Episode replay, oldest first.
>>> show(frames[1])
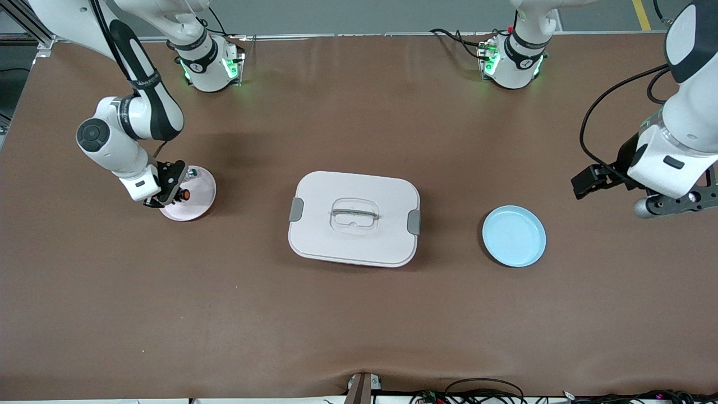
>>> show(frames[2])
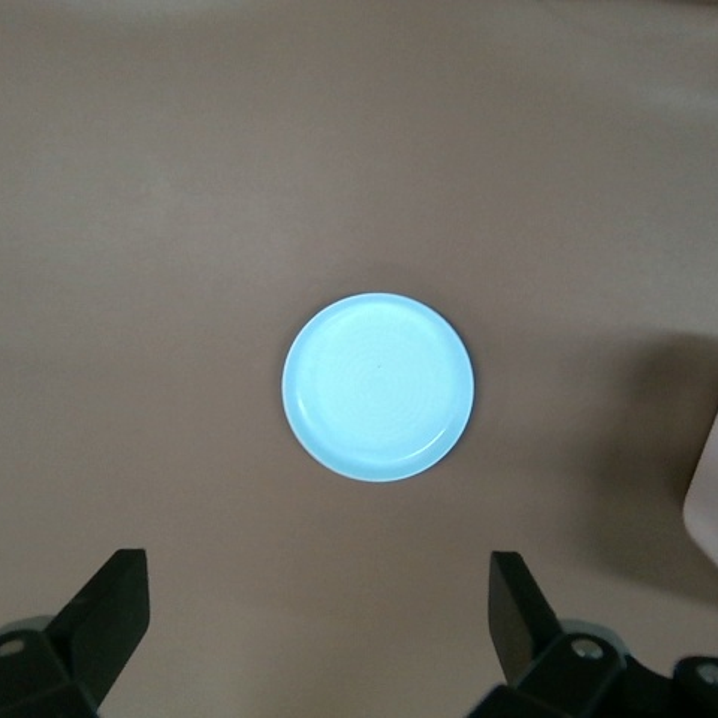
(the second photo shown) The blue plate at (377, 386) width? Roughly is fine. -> Around 19 cm
